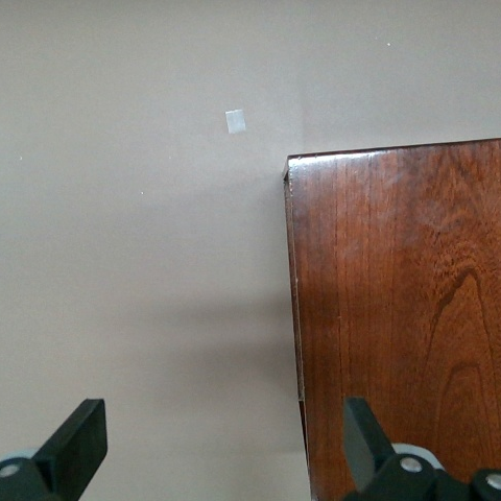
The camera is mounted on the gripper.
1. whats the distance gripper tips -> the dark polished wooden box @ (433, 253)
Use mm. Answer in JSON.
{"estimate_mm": 274}
